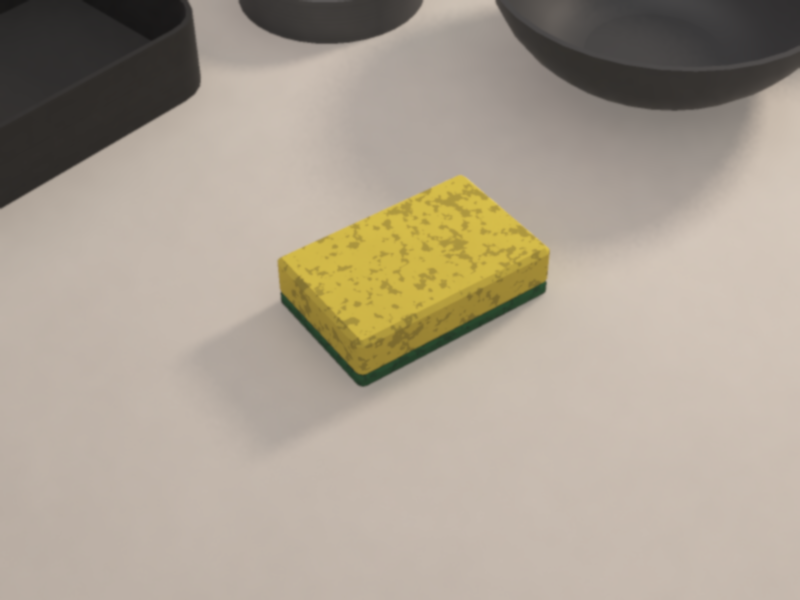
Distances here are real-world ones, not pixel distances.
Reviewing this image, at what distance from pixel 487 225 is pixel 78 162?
0.636 ft

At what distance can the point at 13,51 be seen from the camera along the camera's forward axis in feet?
2.200

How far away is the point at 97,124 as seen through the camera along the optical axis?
23.99 inches

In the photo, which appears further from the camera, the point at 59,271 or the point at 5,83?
the point at 5,83

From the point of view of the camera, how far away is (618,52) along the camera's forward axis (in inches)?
26.22

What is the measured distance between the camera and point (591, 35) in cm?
67.7

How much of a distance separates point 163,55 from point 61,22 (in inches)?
3.87

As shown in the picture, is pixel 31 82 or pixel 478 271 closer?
pixel 478 271

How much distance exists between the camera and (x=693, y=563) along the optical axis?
45.8 cm

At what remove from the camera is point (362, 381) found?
512mm

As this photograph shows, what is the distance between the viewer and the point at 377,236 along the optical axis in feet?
1.771

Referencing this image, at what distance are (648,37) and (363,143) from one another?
0.526 ft

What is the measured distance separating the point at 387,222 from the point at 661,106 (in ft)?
0.477

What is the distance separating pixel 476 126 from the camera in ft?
2.069

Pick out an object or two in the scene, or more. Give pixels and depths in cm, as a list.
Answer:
- sponge (412, 278): 52.2 cm

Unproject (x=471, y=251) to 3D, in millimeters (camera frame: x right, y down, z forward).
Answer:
(28, -19, 533)

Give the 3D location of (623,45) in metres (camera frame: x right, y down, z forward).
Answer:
(0.110, -0.125, 0.670)

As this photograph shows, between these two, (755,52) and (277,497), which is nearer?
(277,497)
